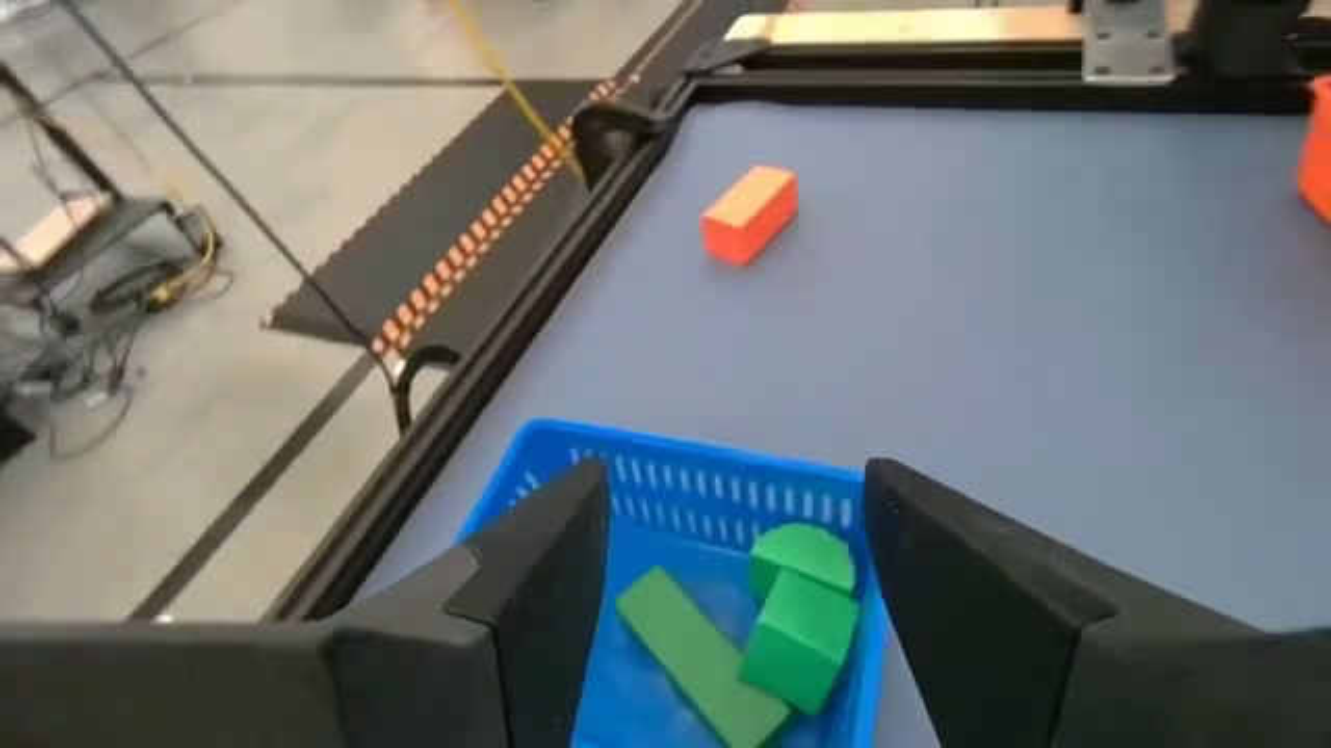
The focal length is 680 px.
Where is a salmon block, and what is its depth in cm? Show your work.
Pixel: (745, 217)
Edge pixels: (711, 254), (791, 174)
Span in the image = √((791 − 711)² + (254 − 174)²) = 113 px
Actual span ≈ 6.9 cm
Distance from the camera = focal length × actual span / span in the image = 680 × 6.9 / 113 = 41.5 cm
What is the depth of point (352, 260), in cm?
217.1
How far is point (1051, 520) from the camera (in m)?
0.272
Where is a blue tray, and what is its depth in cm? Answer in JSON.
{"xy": [699, 497], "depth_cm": 27.4}
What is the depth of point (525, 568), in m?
0.070
